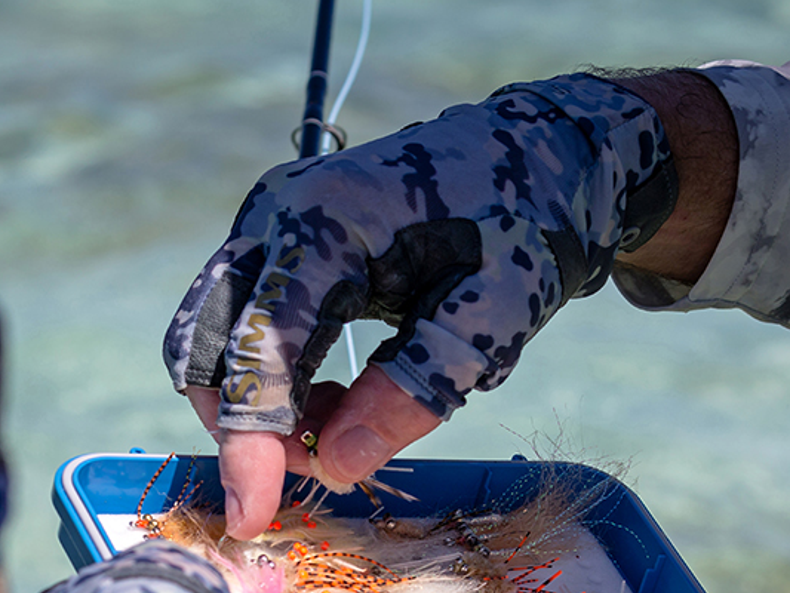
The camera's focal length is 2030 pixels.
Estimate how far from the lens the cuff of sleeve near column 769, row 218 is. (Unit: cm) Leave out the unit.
59.5
